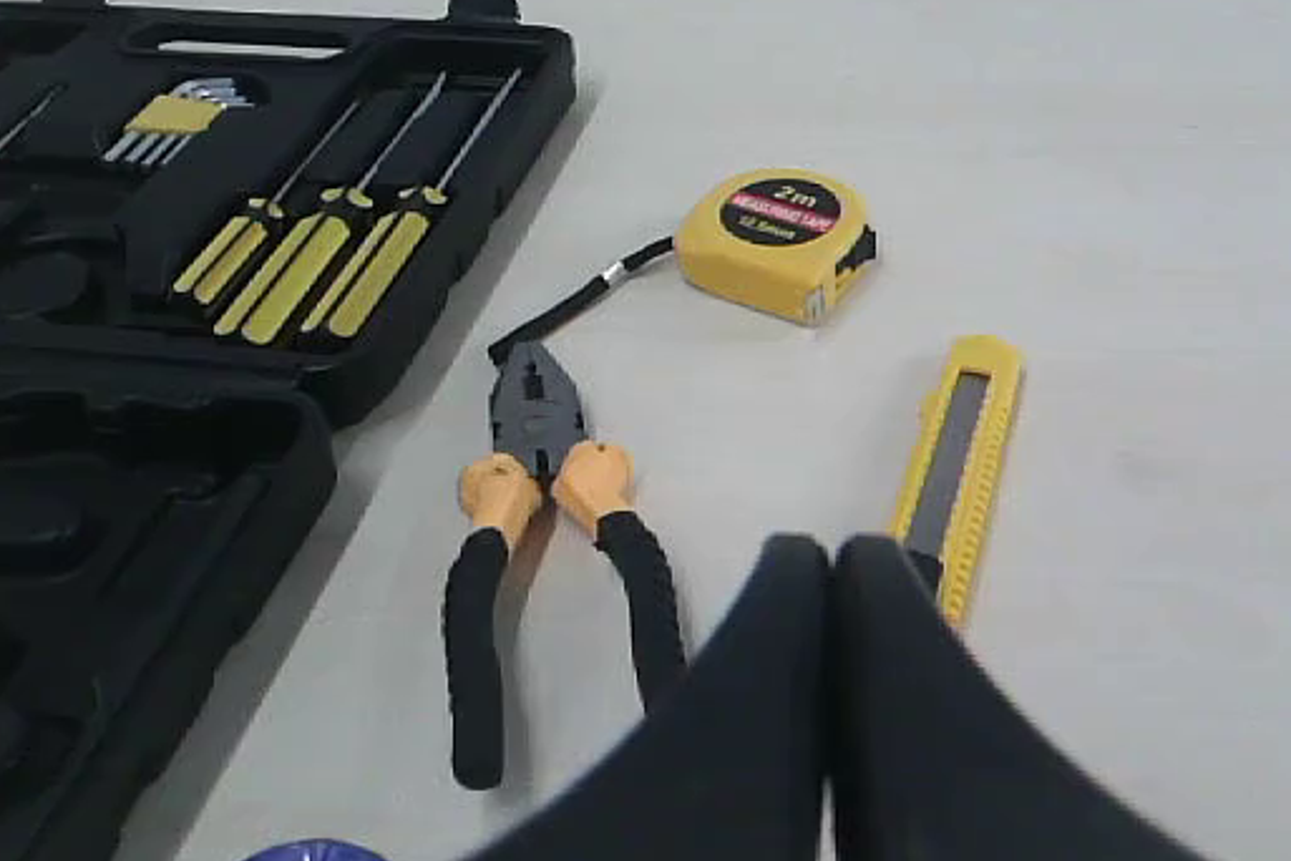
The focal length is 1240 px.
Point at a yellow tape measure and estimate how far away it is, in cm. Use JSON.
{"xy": [773, 242], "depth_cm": 40.3}
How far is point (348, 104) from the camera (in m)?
0.48
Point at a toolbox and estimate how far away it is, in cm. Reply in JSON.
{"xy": [139, 391], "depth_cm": 33.6}
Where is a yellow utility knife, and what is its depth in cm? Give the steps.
Location: (960, 469)
Endpoints: (909, 463), (999, 487)
Apparent span = √((999 − 909)² + (487 − 463)²) = 93 px
Physical span ≈ 2.5 cm
Distance from the camera = focal length × physical span / apparent span = 1240 × 2.5 / 93 = 33.3 cm
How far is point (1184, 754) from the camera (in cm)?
27.9
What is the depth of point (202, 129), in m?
0.47
